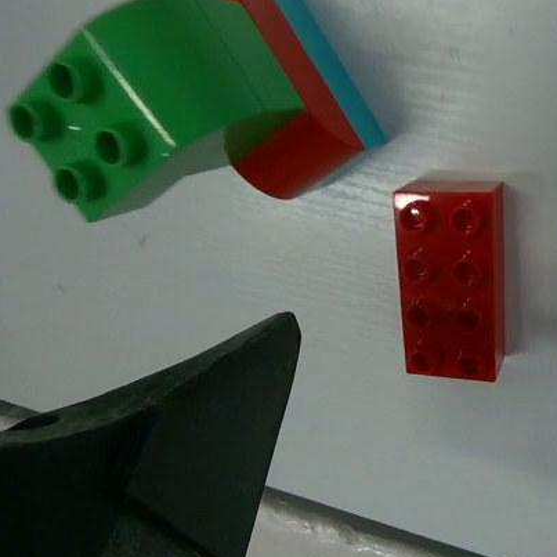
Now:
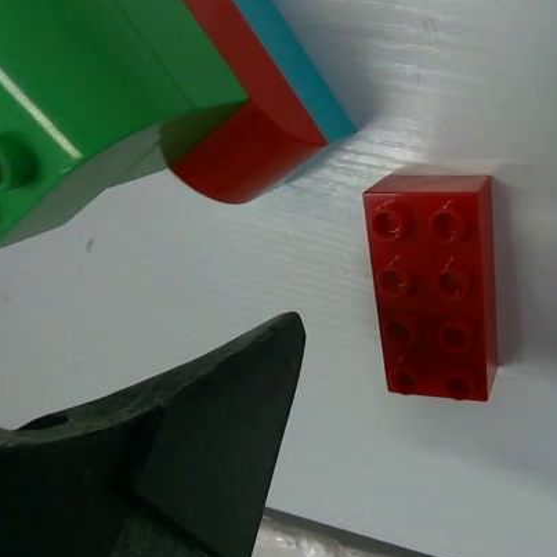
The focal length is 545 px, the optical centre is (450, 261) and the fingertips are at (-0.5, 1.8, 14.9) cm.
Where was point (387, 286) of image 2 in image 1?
[410, 274]
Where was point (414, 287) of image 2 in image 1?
[434, 275]
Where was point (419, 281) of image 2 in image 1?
[439, 269]
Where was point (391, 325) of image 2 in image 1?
[412, 309]
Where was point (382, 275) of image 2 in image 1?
[406, 263]
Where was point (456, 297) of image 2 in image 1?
[471, 284]
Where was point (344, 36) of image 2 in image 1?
[384, 62]
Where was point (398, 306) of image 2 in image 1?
[419, 291]
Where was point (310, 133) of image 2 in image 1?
[351, 139]
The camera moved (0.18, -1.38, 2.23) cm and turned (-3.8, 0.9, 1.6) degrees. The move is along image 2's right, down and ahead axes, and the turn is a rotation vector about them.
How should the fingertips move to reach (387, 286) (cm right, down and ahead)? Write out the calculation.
In image 1: (410, 274)
Lens distortion: small
Corrected for the turn = (410, 274) rotated by (3.8, -0.9, -1.6) degrees = (401, 239)
Disparity in y = 239 - 286 = -47 px
Pixels from centre = 239 - 261 = -22 px
Depth = (focal length * move down - pixels from centre * move ahead) / disparity = (545 * (-1.38) - (-22) * 2.23) / (-47) = (-752.1 - (-49.06)) / (-47) = -703.04 / (-47) = 15.0 cm
Right of the camera = (x - centre x) * depth / focal length = (387 - 450) * 15.0 / 545 = -1.7 cm
Down from the camera = (y - centre y) * depth / focal length = (286 - 261) * 15.0 / 545 = 0.7 cm
Offset = (right, down, depth) - fingertips = (-1.7, 0.7, 15.0) - (-0.5, 1.8, 14.9) = (-1.2, -1.1, 0.1) cm
Would the fingertips close on that exact spot? maybe
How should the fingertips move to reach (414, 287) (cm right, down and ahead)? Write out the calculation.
In image 1: (434, 275)
Lens distortion: small
Corrected for the turn = (434, 275) rotated by (3.8, -0.9, -1.6) degrees = (425, 239)
Disparity in y = 239 - 287 = -48 px
Pixels from centre = 239 - 261 = -22 px
Depth = (focal length * move down - pixels from centre * move ahead) / disparity = (545 * (-1.38) - (-22) * 2.23) / (-48) = (-752.1 - (-49.06)) / (-48) = -703.04 / (-48) = 14.6 cm
Right of the camera = (x - centre x) * depth / focal length = (414 - 450) * 14.6 / 545 = -1.0 cm
Down from the camera = (y - centre y) * depth / focal length = (287 - 261) * 14.6 / 545 = 0.7 cm
Offset = (right, down, depth) - fingertips = (-1.0, 0.7, 14.6) - (-0.5, 1.8, 14.9) = (-0.5, -1.1, -0.3) cm
Would the fingertips close on that exact spot? maybe
